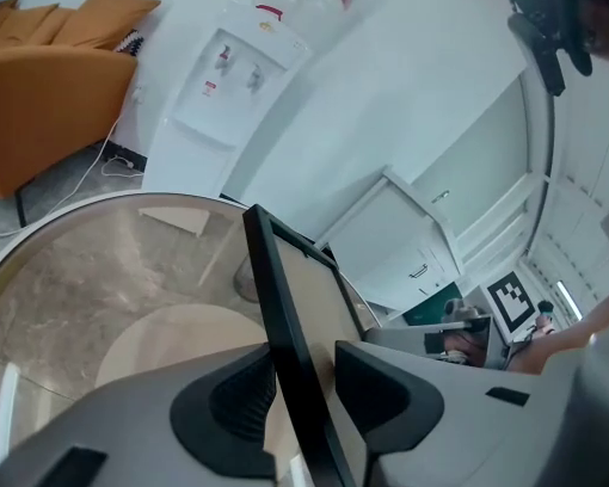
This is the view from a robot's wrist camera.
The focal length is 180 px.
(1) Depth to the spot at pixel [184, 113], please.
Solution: 43.7cm
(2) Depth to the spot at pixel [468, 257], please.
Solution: 250.8cm
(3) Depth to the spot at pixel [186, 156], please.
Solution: 52.3cm
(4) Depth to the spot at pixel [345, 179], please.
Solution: 106.9cm
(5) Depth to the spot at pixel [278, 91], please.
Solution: 46.6cm
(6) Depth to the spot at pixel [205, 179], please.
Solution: 59.7cm
